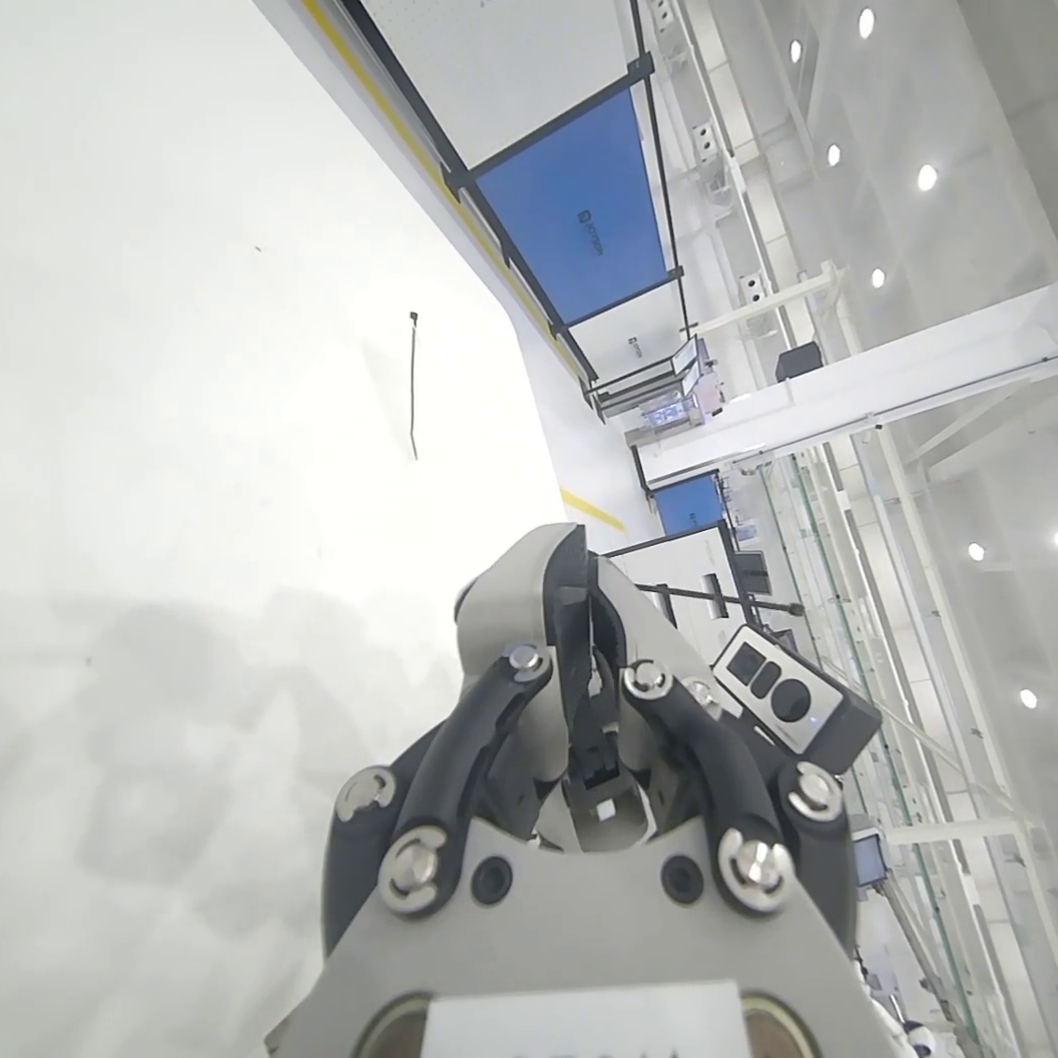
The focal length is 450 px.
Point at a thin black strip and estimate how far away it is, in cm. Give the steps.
Pixel: (637, 71)
Edge pixels: (454, 189), (652, 59)
Size in pixels = √((652 - 454)² + (189 - 59)²) = 237 px
Actual size ≈ 91.6 cm
Depth = focal length · actual size / size in pixels = 450 · 91.6 / 237 = 173.9 cm
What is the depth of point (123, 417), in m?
0.167
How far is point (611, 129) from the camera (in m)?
1.882
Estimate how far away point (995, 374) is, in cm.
289.9
